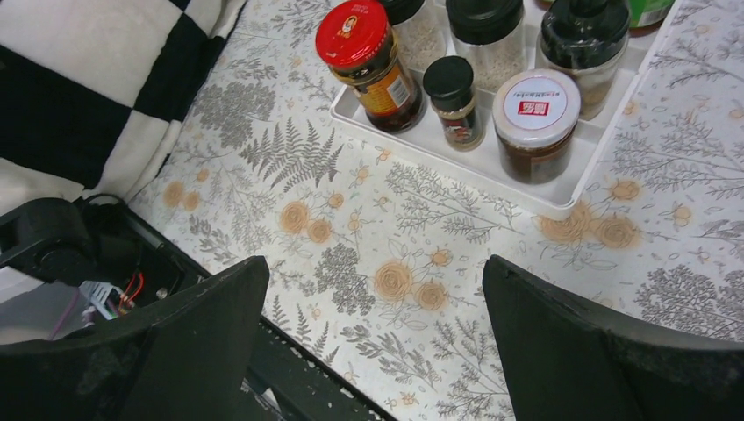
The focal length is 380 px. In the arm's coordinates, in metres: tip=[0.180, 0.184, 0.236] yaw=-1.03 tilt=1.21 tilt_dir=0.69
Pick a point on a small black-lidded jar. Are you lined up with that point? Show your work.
Small black-lidded jar: at (447, 76)
Going straight down, the gripper lands at: (468, 304)
Error right in the image ≈ 0.013 m, after correcting for the viewing angle (in raw pixels, the point is left of the landing spot)
Error up in the image ≈ 0.169 m
Image right, in the arm's axes = (cos(yaw), sin(yaw)) = (cos(-1.03), sin(-1.03)) = (0.515, -0.857)
Image up, in the arm's axes = (-sin(yaw), cos(yaw)) = (0.857, 0.515)
Move = error right × image right + error up × image up = 0.013 × (0.515, -0.857) + 0.169 × (0.857, 0.515) = (0.152, 0.076) m
Target = tip + move = (0.180, 0.184) + (0.152, 0.076) = (0.332, 0.260) m
Distance to move = √(0.152² + 0.076²) = 0.170 m
Lined up (within 0.02 m)? 0.170 ≥ 0.02, so no
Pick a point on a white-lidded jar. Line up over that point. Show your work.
White-lidded jar: at (538, 98)
Going straight down, the gripper lands at: (468, 304)
Error right in the image ≈ 0.077 m
Error up in the image ≈ 0.138 m
Image right, in the arm's axes = (cos(yaw), sin(yaw)) = (cos(-1.03), sin(-1.03)) = (0.515, -0.857)
Image up, in the arm's axes = (-sin(yaw), cos(yaw)) = (0.857, 0.515)
Move = error right × image right + error up × image up = 0.077 × (0.515, -0.857) + 0.138 × (0.857, 0.515) = (0.158, 0.005) m
Target = tip + move = (0.180, 0.184) + (0.158, 0.005) = (0.338, 0.189) m
Distance to move = √(0.158² + 0.005²) = 0.158 m
Lined up before the move (within 0.02 m)? 0.158 ≥ 0.02, so no
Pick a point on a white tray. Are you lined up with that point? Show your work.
White tray: at (551, 206)
Going straight down, the gripper lands at: (468, 304)
Error right in the image ≈ 0.079 m
Error up in the image ≈ 0.073 m
Image right, in the arm's axes = (cos(yaw), sin(yaw)) = (cos(-1.03), sin(-1.03)) = (0.515, -0.857)
Image up, in the arm's axes = (-sin(yaw), cos(yaw)) = (0.857, 0.515)
Move = error right × image right + error up × image up = 0.079 × (0.515, -0.857) + 0.073 × (0.857, 0.515) = (0.103, -0.030) m
Target = tip + move = (0.180, 0.184) + (0.103, -0.030) = (0.283, 0.154) m
Distance to move = √(0.103² + (-0.030)²) = 0.107 m
Lined up (within 0.02 m)? 0.107 ≥ 0.02, so no
